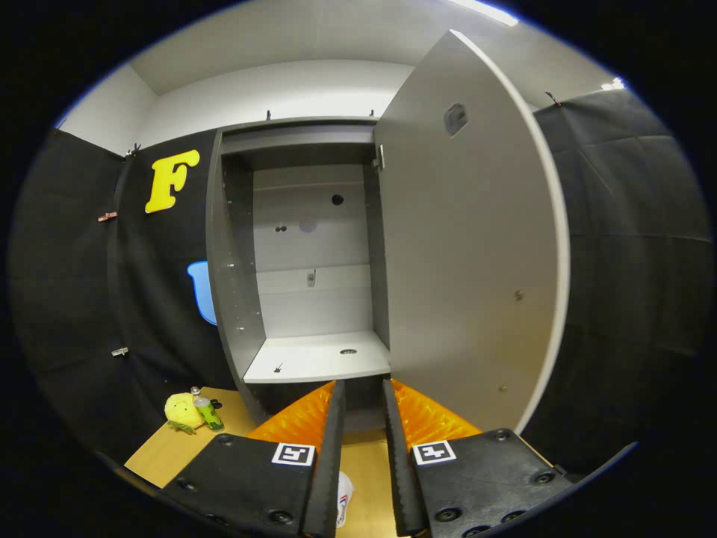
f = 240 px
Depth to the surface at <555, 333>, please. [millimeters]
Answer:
approximately 121 millimeters
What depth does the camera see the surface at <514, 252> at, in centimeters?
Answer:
approximately 16.1 centimeters
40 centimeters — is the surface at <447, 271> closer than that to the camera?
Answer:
yes
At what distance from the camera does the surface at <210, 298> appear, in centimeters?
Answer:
approximately 80.4 centimeters
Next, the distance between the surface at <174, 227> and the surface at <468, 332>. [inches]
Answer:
approximately 41.3 inches
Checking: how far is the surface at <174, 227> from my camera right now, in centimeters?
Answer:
approximately 76.9 centimeters
